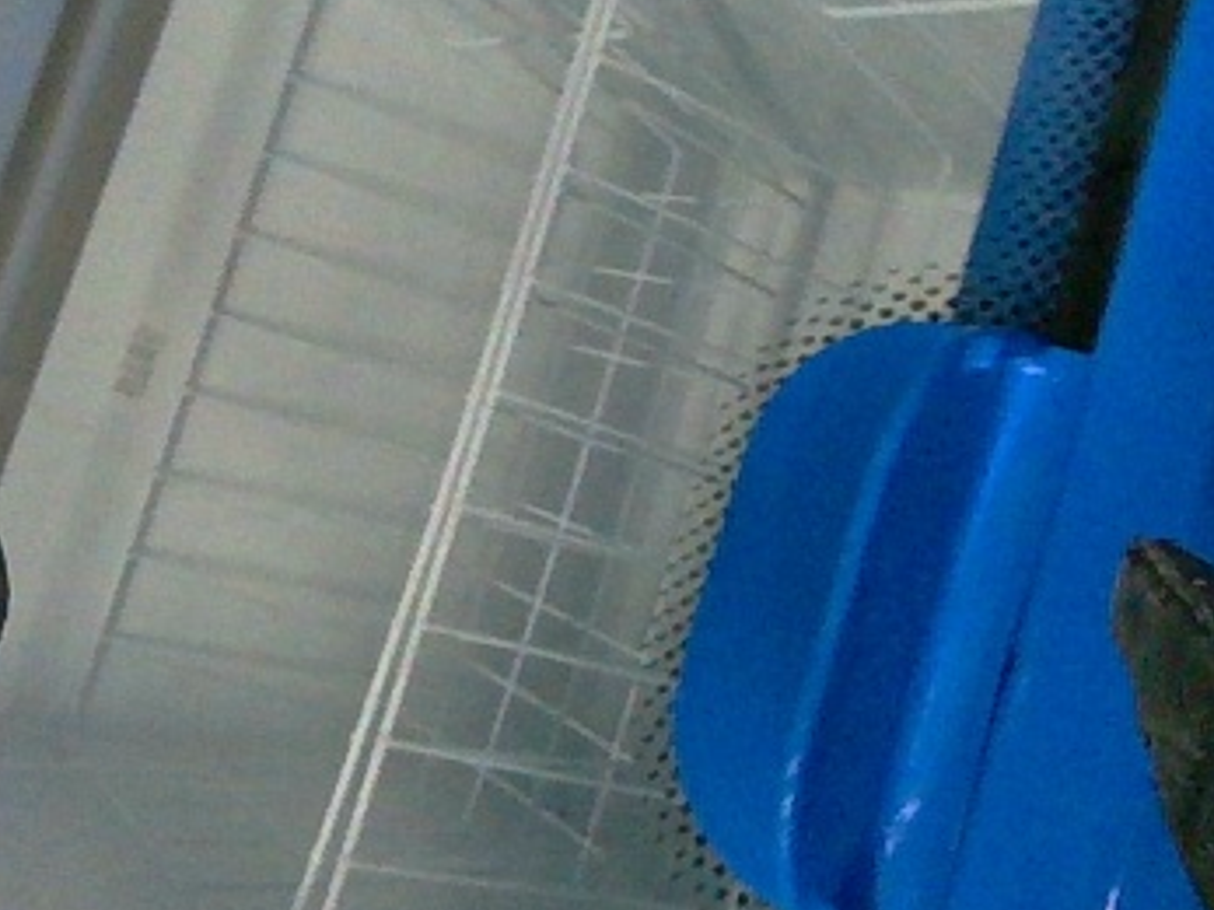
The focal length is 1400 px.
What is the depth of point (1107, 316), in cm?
16.7
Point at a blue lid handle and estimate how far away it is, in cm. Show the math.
Pixel: (872, 652)
Edges: (705, 586), (1001, 671)
Apparent size = √((1001 − 705)² + (671 − 586)²) = 308 px
Physical size ≈ 3.6 cm
Depth = focal length × physical size ÷ apparent size = 1400 × 3.6 ÷ 308 = 16.4 cm
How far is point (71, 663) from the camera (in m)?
0.63
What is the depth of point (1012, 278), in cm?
18.1
